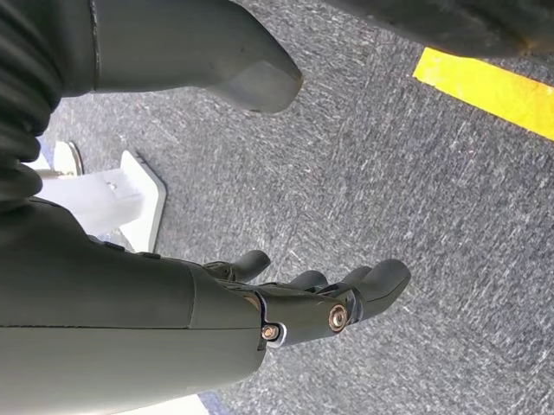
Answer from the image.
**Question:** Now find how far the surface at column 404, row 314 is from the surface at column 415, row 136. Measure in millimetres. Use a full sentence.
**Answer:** In the real scene, the surface at column 415, row 136 and the surface at column 404, row 314 are separated by 345mm, point to point.

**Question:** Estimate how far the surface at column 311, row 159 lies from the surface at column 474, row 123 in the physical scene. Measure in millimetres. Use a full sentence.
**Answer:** The direct distance between the surface at column 474, row 123 and the surface at column 311, row 159 works out to 350mm.

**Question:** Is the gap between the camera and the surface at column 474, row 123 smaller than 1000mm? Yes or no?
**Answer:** yes

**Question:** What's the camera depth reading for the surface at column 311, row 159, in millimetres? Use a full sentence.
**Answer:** Relative to the camera, the surface at column 311, row 159 sits at a depth of 832mm.

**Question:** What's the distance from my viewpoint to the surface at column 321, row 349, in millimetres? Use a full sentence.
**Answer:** The surface at column 321, row 349 has a depth from the camera of 879mm.

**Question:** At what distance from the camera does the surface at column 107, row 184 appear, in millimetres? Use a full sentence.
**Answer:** The camera is separated from the surface at column 107, row 184 by 1249mm.

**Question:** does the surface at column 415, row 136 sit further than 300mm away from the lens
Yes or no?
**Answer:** yes

